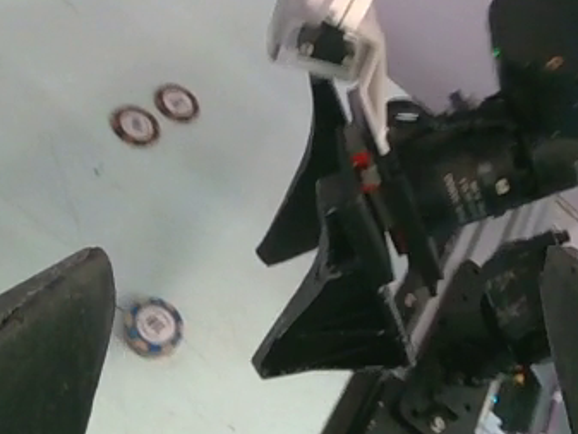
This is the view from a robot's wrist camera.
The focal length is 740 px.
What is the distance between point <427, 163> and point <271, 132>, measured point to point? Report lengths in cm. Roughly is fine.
37 cm.
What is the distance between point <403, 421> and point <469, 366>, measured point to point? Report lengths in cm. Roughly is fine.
8 cm.
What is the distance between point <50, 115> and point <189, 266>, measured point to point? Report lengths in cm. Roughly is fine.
16 cm.
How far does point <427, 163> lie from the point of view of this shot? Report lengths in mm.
336 mm.
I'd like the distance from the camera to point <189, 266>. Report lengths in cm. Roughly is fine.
57 cm.
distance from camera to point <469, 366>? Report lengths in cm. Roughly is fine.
61 cm.
